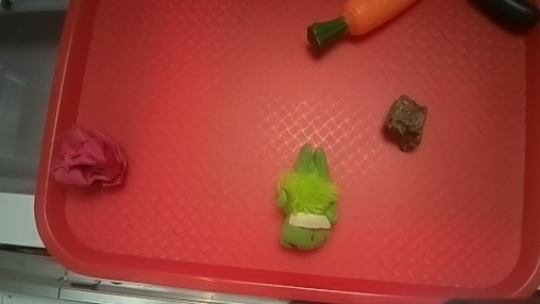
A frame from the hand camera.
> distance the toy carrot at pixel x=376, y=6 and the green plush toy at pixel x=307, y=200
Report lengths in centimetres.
16.6
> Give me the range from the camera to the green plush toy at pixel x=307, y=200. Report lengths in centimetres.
26.5
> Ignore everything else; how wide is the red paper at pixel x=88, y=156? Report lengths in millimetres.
51
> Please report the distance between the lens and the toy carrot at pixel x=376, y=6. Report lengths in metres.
0.274
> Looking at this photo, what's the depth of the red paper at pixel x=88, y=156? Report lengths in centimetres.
25.7
